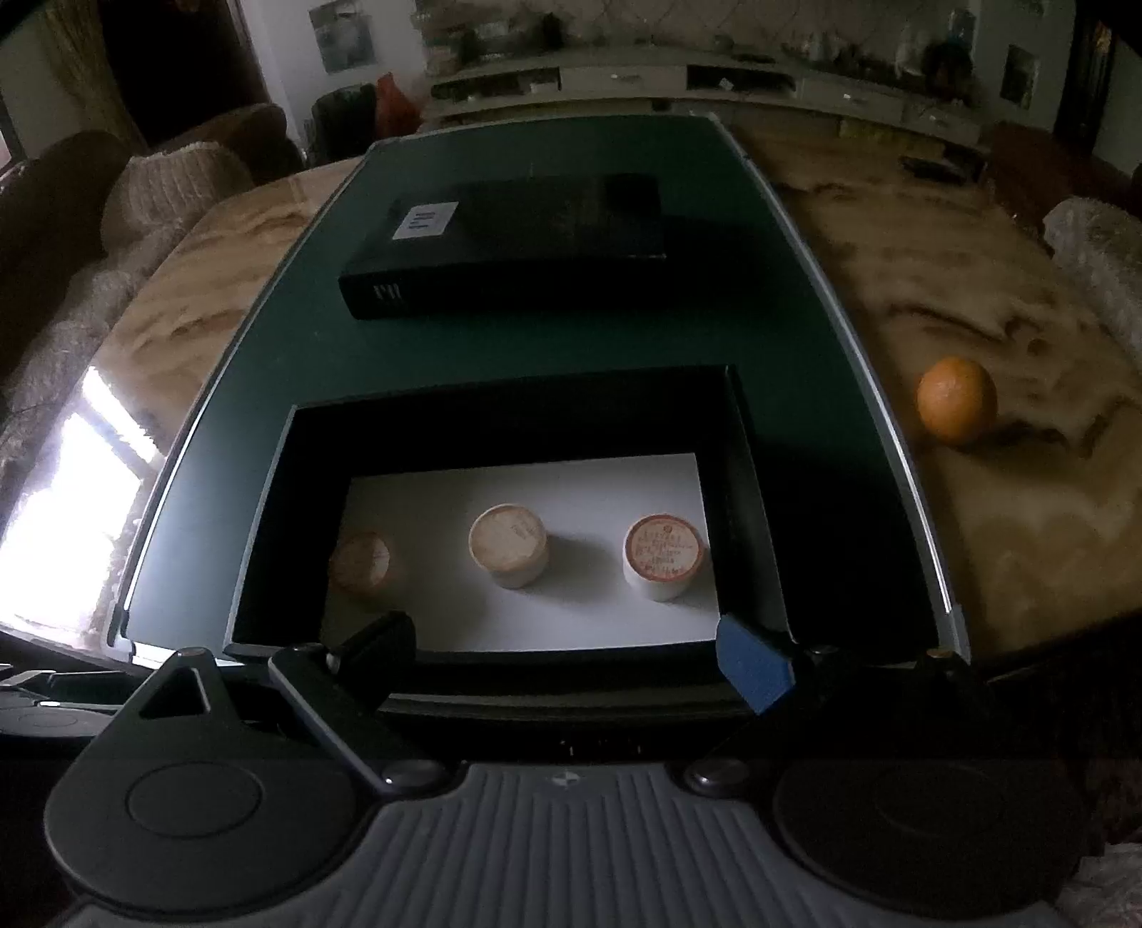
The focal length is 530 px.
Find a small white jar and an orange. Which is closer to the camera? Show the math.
Small white jar: pixel (664, 552), depth ≈ 25.4 cm
Orange: pixel (957, 391), depth ≈ 28.1 cm
Compare the depths: 25.4 < 28.1
Closer: small white jar
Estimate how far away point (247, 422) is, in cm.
37.2
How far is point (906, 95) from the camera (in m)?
1.312
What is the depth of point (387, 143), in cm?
70.8
